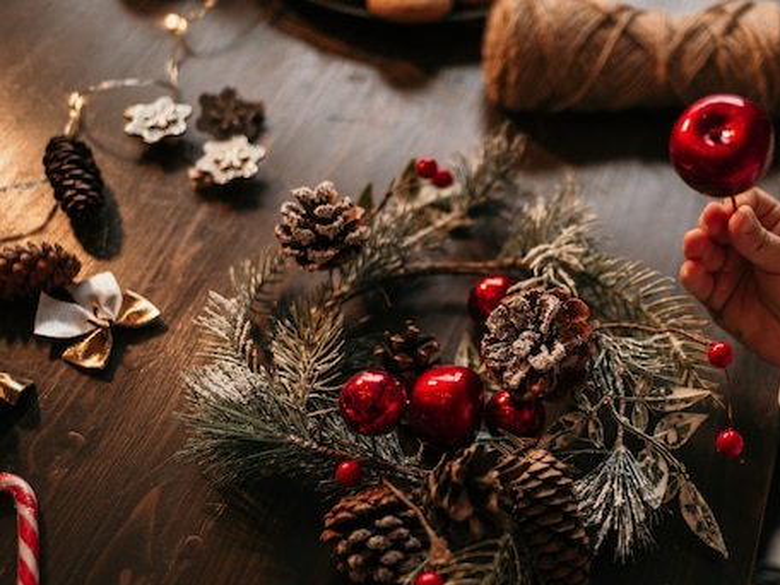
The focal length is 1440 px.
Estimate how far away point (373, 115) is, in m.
0.830
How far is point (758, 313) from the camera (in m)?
0.723
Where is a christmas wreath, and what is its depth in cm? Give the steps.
Pixel: (433, 416)
Edges: (202, 313), (736, 452)
Apparent size = √((736 − 202)² + (452 − 313)²) = 552 px
True size ≈ 25.3 cm
Depth = focal length × true size ÷ apparent size = 1440 × 25.3 ÷ 552 = 66.0 cm
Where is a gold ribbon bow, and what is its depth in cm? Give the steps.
Pixel: (91, 319)
Edges: (36, 334), (149, 301)
Apparent size = √((149 − 36)² + (334 − 301)²) = 118 px
True size ≈ 5.8 cm
Depth = focal length × true size ÷ apparent size = 1440 × 5.8 ÷ 118 = 70.8 cm
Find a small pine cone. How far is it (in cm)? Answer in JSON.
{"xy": [553, 525], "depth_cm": 61.7}
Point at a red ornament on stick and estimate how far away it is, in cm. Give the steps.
Pixel: (722, 144)
Edges: (674, 168), (768, 120)
Apparent size = √((768 − 674)² + (168 − 120)²) = 106 px
True size ≈ 4.8 cm
Depth = focal length × true size ÷ apparent size = 1440 × 4.8 ÷ 106 = 65.2 cm
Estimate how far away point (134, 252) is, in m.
0.747
